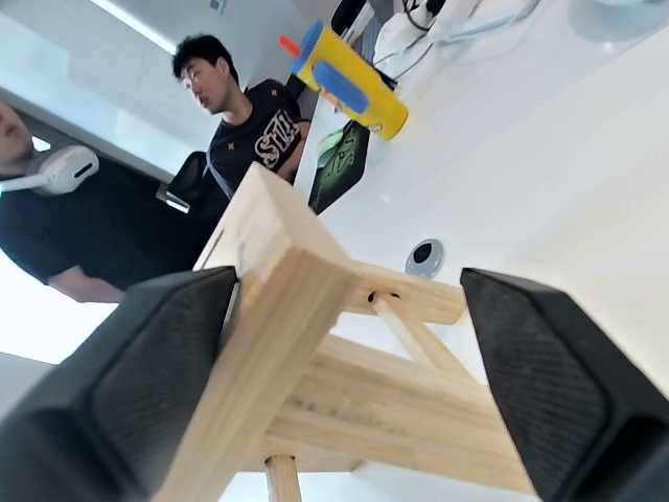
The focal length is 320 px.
Q: How far is the point at (623, 248) away from the point at (129, 338) in centimeters? Number only.
A: 29
Q: How far into the scene is the point at (502, 191), counting from the camera in centimeters? Number only.
A: 33
Q: Straight-line distance, the point at (151, 435) to the point at (437, 248) in centimeters? Number only.
A: 34
Q: For the point at (129, 338) and the point at (336, 441), which is farther from the camera?
A: point at (336, 441)
Q: How far is it from the point at (502, 191) over to the point at (336, 441) in centimeters? Number only.
A: 30
Q: Please identify which of the point at (151, 435) and the point at (623, 248) is nearest the camera.
A: point at (151, 435)
Q: distance camera the point at (437, 248)
[centimeters] Number only.
A: 37
